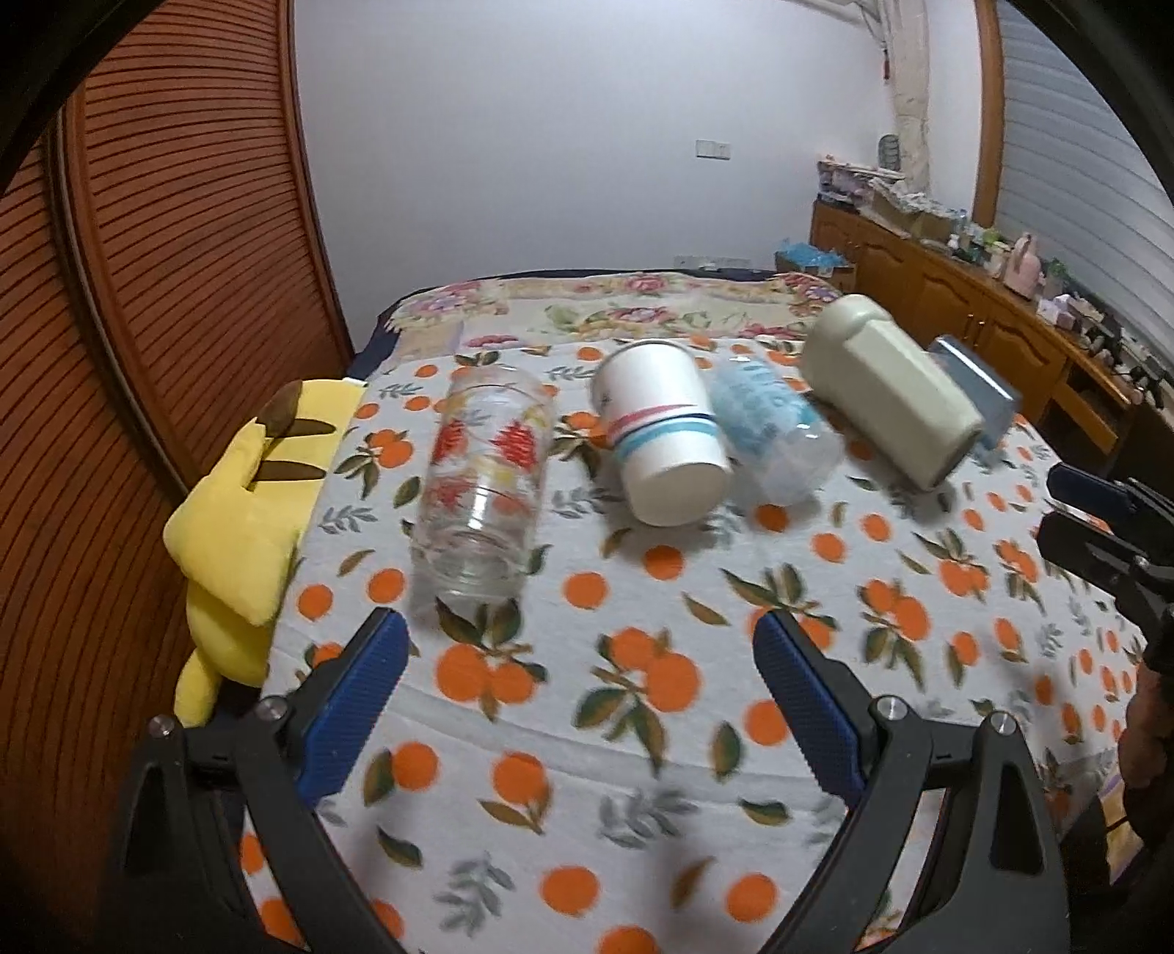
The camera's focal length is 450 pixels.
### What is the real-world size of the white paper cup at its longest?
close to 4.1 inches

### Is the white paper cup nearer to the camera than the yellow plush toy, or the other way round?
The closer one is the white paper cup.

### The white paper cup width?
I'd put it at 2.2 inches.

### How distant is the white paper cup at (x=660, y=433) from the yellow plush toy at (x=242, y=514)?
My estimate is 14.8 inches.

